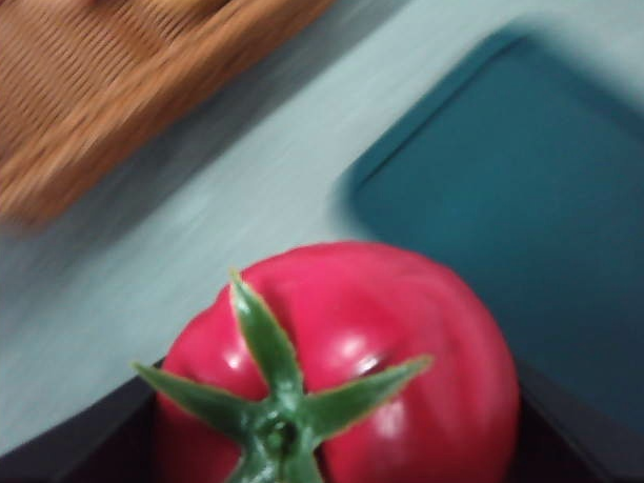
Which is nearer to us in this shot, point (436, 58) or point (390, 471)?
Going with point (390, 471).

quick q: the tomato at (340, 369) under 4 cm from the cam?
No

Looking at this photo, what's the depth of point (524, 381)?
Somewhere near 9.4 cm.

Which has the larger depth value, point (255, 102) or point (500, 221)?
Point (255, 102) is further away.

Quick one: depth of point (66, 102)?
Around 28.7 cm.

Quick check: how far is the tomato at (340, 369) from point (255, 102)?
It comes to 23.3 cm.

Camera distance of point (476, 64)?
Roughly 27.7 cm.

